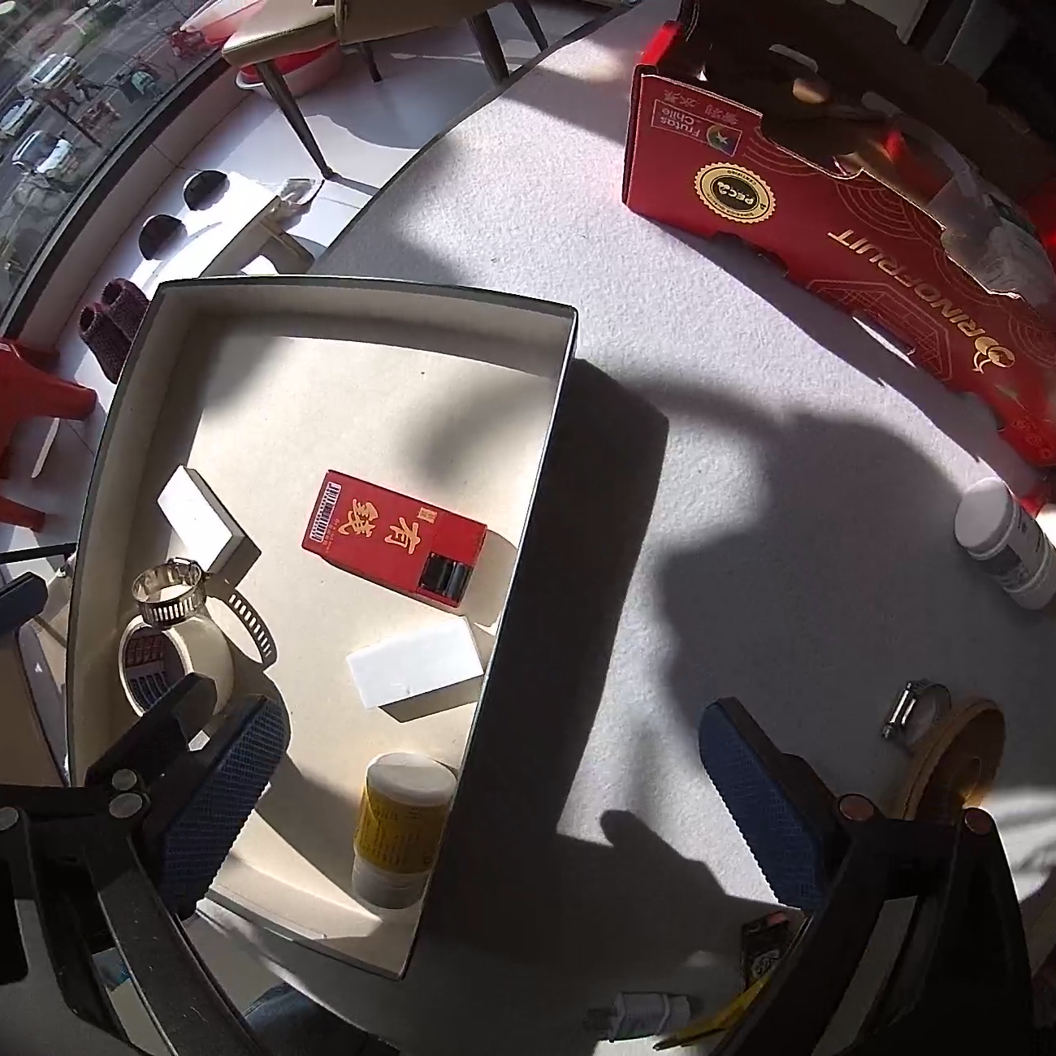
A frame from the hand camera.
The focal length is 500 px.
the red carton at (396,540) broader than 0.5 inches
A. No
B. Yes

B

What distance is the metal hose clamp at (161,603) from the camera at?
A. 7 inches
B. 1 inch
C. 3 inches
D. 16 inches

A

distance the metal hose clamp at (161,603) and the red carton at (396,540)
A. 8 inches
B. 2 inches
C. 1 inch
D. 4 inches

D

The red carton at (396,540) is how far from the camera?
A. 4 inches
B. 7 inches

B

